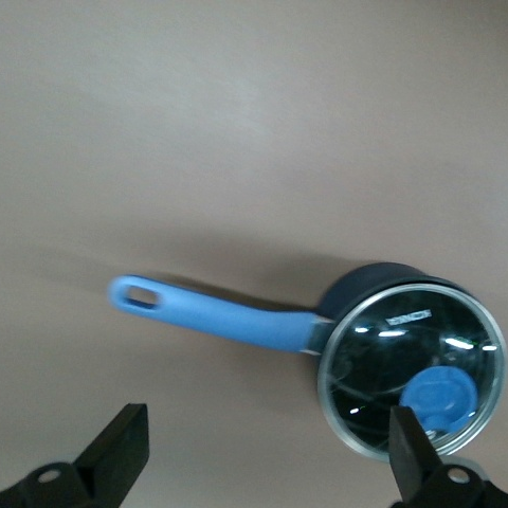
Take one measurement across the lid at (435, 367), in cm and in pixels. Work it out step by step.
Physical size ≈ 18.0 cm
Opposite edges: (319, 379), (505, 360)
Size in pixels = √((505 − 319)² + (379 − 360)²) = 187 px
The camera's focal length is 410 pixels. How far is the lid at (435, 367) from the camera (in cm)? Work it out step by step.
Distance = focal length × physical size / size in pixels = 410 × 18.0 / 187 = 39.5 cm
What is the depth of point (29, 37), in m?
0.35
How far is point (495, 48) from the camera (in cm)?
40.3
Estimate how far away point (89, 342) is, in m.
0.41
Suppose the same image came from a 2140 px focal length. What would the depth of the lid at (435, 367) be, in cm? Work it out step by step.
Distance = focal length × physical size / size in pixels = 2140 × 18.0 / 187 = 206.0 cm
